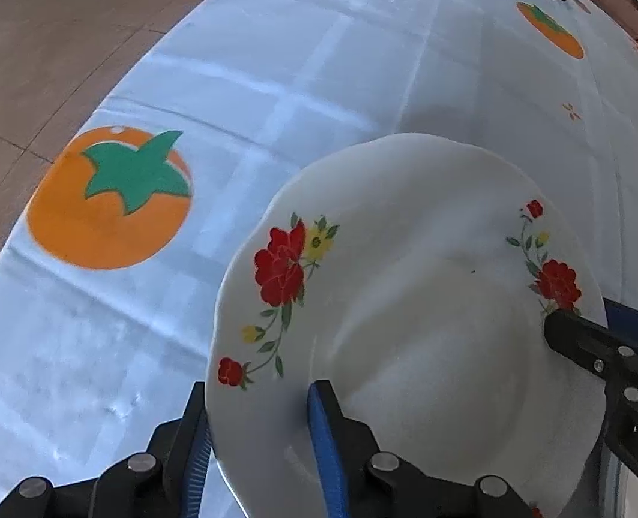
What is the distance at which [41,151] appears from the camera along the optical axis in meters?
1.012

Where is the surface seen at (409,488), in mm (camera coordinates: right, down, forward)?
(21, 47, 65)

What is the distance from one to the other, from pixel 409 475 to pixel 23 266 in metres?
0.178

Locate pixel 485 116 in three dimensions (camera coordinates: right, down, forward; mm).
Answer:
(108, -91, 205)

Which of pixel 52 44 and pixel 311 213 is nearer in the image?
pixel 311 213

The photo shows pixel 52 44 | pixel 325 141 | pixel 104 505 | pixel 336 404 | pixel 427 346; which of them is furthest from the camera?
pixel 52 44

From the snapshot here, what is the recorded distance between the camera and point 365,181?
12.8cm

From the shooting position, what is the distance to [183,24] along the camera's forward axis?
19.9cm

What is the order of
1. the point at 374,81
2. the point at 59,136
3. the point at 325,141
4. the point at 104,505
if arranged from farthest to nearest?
the point at 59,136 > the point at 374,81 > the point at 325,141 > the point at 104,505

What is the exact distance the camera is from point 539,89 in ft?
0.762

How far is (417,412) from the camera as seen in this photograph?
0.135 meters

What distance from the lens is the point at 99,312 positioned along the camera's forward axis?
0.134m

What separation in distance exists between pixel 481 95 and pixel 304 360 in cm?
20.4

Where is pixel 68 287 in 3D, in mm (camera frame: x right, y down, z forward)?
(-109, 10, 134)

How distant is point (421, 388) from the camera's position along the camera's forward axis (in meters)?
0.138

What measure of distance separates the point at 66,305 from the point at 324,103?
0.530 ft

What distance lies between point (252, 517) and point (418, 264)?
11.1 cm

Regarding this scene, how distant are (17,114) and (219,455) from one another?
1.669m

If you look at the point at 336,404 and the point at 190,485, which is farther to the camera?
the point at 336,404

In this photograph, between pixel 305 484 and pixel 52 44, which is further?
pixel 52 44

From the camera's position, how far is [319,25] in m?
0.211

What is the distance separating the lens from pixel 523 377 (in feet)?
0.478

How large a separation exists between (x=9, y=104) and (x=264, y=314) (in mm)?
1752
